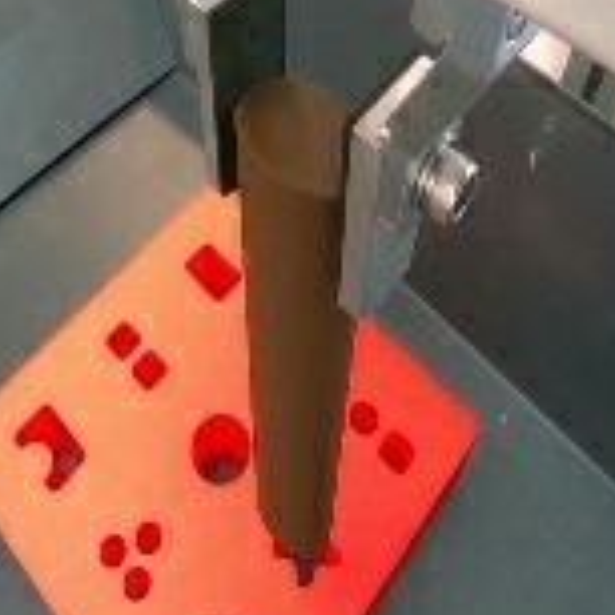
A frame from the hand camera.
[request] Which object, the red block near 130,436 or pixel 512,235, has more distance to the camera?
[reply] Probably pixel 512,235.
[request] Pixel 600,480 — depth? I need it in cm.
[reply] Roughly 42.9 centimeters.
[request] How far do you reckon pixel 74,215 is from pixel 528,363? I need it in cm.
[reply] It's about 35.7 centimeters.
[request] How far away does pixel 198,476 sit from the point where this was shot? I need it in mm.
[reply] Maybe 385 millimeters.
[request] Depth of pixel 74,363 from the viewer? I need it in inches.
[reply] The depth is 15.1 inches.
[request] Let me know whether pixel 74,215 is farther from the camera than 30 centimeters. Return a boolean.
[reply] true
